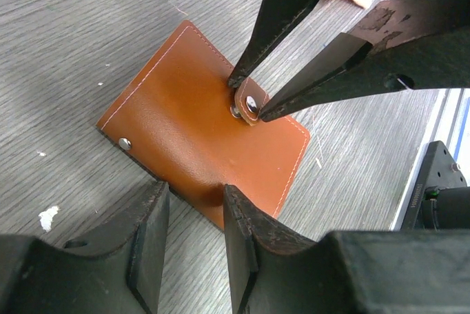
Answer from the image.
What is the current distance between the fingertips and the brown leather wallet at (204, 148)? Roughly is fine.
2 centimetres

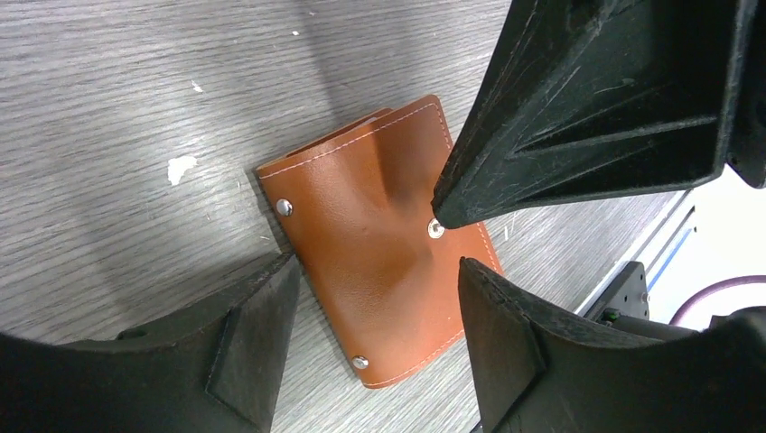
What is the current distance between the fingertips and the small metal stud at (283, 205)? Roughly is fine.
4 centimetres

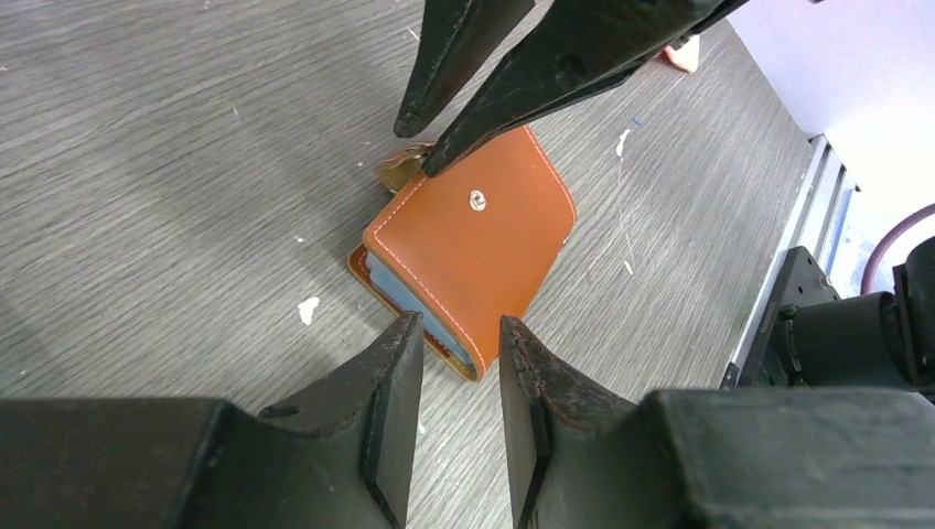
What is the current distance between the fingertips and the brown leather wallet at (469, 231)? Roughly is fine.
5 centimetres

